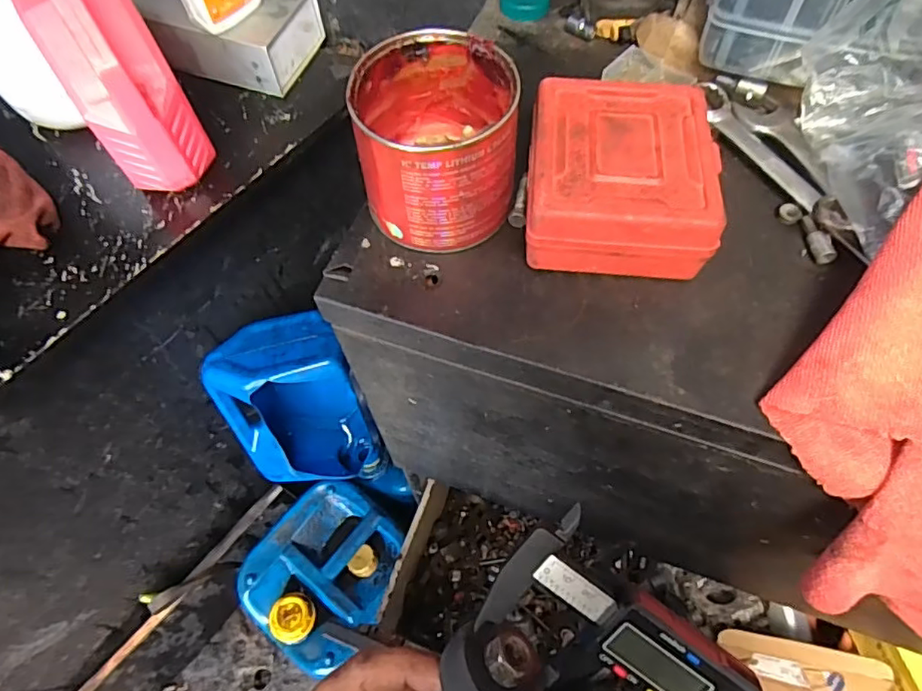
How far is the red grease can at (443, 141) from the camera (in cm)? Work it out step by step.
Edge pixels: (432, 28), (432, 252)
Real size ≈ 14.4 cm
Size in pixels = 252 − 28 = 224 px
Focal length ≈ 570 px
Distance from the camera = focal length × real size ÷ size in pixels = 570 × 14.4 ÷ 224 = 36.6 cm
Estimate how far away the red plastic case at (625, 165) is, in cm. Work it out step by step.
Edge pixels: (627, 82), (627, 277)
Real size ≈ 12.6 cm
Size in pixels = 277 − 82 = 195 px
Distance from the camera = focal length × real size ÷ size in pixels = 570 × 12.6 ÷ 195 = 36.8 cm
